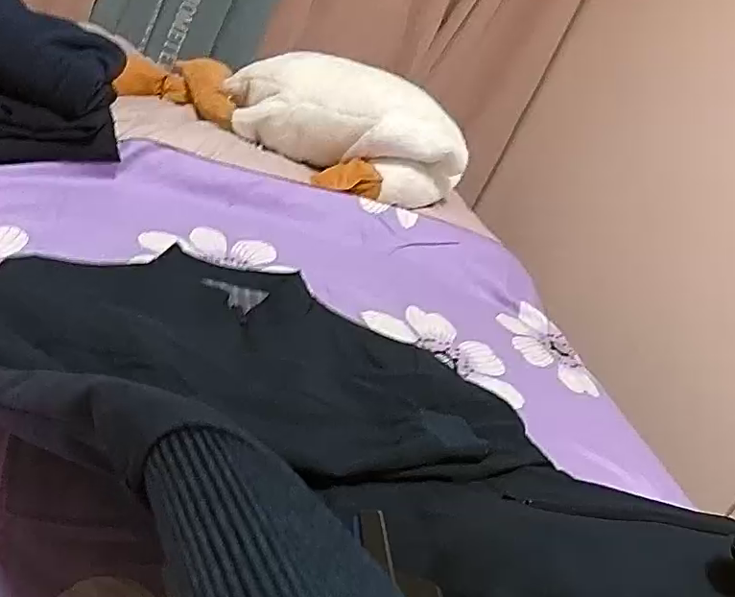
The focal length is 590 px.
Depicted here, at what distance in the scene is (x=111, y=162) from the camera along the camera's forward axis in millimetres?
765

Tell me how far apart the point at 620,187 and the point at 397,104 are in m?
0.74

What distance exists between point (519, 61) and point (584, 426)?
134.0 cm

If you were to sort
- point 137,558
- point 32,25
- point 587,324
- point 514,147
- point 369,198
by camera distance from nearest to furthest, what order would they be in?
1. point 137,558
2. point 32,25
3. point 369,198
4. point 587,324
5. point 514,147

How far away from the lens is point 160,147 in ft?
2.67

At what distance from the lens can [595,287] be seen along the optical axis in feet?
4.79

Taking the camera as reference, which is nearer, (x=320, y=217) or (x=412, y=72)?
(x=320, y=217)

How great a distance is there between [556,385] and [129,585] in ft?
2.29

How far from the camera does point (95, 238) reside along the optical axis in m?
0.63

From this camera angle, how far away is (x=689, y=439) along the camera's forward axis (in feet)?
3.67

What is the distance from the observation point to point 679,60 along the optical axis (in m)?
1.34

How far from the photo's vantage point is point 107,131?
0.77 metres

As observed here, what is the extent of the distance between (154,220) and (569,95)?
4.614 feet

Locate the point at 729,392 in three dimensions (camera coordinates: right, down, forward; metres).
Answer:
(0.767, 0.169, 1.063)

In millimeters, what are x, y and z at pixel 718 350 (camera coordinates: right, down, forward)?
(760, 88, 1111)

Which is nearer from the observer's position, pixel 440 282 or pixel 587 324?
pixel 440 282

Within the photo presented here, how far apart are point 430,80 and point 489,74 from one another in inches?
8.13

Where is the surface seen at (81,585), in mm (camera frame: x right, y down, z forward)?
(-162, 158, 275)

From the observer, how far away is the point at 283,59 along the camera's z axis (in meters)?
1.05

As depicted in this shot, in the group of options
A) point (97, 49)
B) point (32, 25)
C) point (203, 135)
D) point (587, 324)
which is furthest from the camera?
point (587, 324)

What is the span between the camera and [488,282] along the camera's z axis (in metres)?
1.05

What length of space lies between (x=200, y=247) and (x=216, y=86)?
0.49 m

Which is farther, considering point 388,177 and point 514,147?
point 514,147
